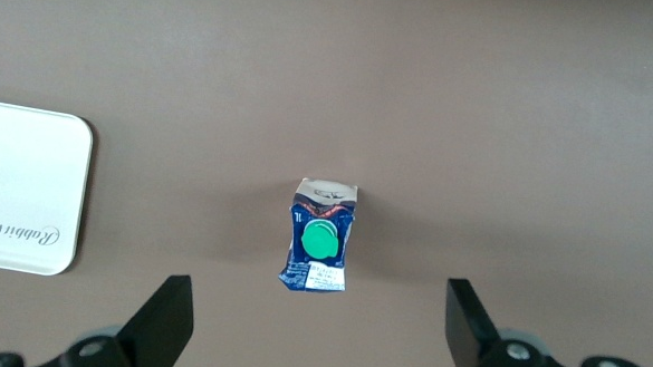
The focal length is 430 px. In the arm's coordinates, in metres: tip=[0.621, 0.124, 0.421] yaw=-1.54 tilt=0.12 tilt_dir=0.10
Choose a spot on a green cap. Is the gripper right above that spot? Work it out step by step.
Green cap: pixel (320, 242)
Going straight down, the gripper lands at: (344, 178)
Error right in the picture ≈ -0.019 m
Error up in the picture ≈ -0.041 m
Picture right, in the arm's axes = (cos(yaw), sin(yaw)) = (cos(-1.54), sin(-1.54)) = (0.031, -1.000)
Picture up, in the arm's axes = (-sin(yaw), cos(yaw)) = (1.000, 0.031)
Move = error right × picture right + error up × picture up = -0.019 × (0.031, -1.000) + (-0.041) × (1.000, 0.031) = (-0.042, 0.018) m
Target = tip + move = (0.621, 0.124) + (-0.042, 0.018) = (0.579, 0.142) m
Distance to move = √((-0.042)² + 0.018²) = 0.046 m
Lined up (within 0.02 m)? 0.046 ≥ 0.02, so no
